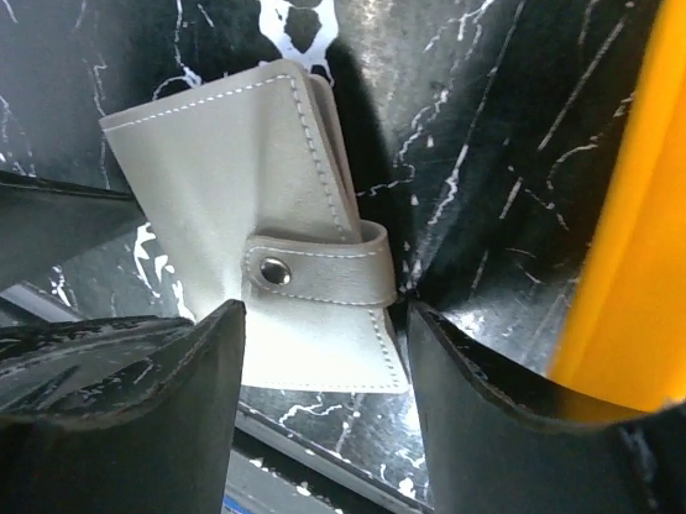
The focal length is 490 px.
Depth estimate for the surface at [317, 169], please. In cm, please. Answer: 11.8 cm, roughly.
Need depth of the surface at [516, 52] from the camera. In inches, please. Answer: Roughly 4.0 in from the viewpoint.
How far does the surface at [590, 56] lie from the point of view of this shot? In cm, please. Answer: It's about 9.6 cm away.
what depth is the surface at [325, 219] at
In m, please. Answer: It's about 0.126 m away.
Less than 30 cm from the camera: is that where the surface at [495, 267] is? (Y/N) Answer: Y.
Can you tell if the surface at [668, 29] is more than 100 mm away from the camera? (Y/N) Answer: N.
